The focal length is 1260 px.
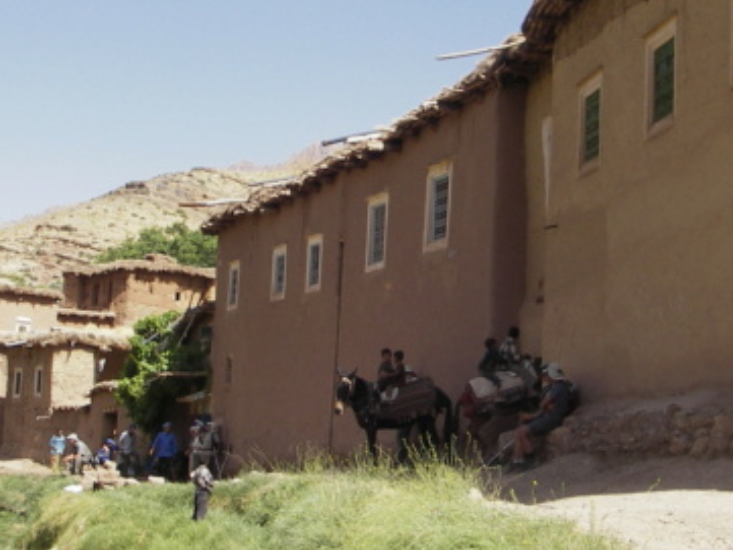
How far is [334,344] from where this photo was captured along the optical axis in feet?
74.5

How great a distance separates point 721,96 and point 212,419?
19.5m

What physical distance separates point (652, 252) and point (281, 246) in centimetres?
1402

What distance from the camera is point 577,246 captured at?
14.9 meters

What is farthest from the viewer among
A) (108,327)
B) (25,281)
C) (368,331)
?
(25,281)

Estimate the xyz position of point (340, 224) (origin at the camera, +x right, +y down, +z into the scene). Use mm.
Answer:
(-477, -924, 22943)

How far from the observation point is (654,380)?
41.2 feet

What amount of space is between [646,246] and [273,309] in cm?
1400

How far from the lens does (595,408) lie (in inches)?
524

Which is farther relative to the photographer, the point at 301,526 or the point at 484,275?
the point at 484,275

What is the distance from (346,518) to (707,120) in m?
5.26

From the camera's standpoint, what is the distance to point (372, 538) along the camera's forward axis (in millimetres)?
8214

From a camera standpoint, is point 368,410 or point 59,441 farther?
point 59,441

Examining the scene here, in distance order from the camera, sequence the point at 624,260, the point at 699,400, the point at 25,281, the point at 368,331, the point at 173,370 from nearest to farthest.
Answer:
1. the point at 699,400
2. the point at 624,260
3. the point at 368,331
4. the point at 173,370
5. the point at 25,281

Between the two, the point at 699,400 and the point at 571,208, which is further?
the point at 571,208

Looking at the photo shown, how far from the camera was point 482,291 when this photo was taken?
1717 cm

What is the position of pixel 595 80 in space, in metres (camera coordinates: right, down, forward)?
(2.72, -2.31, 14.81)

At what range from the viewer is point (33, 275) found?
240ft

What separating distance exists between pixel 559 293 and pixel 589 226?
42.4 inches

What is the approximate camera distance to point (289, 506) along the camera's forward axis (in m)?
12.2

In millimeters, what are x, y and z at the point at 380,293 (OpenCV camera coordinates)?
(237, 300, 20833)

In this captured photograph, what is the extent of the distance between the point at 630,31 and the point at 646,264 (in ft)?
8.99

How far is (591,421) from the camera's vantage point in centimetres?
1286
